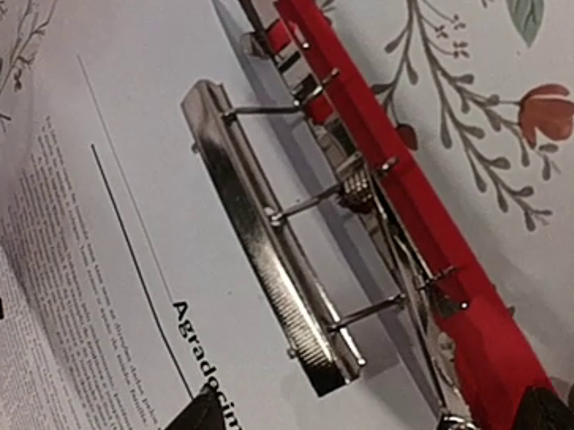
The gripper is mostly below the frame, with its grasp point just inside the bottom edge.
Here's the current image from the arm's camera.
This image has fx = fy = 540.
TCP lateral offset to the files located at (78, 225) (centimetres; use signs: + is left) ... 10.8
the metal clamp bar located at (268, 241) alignment move from the tool axis (centimetres; positive means left and down) ... (1.9, -2.8)
tool tip to the metal clamp bar located at (268, 241) along axis (centimetres) ... 2.0
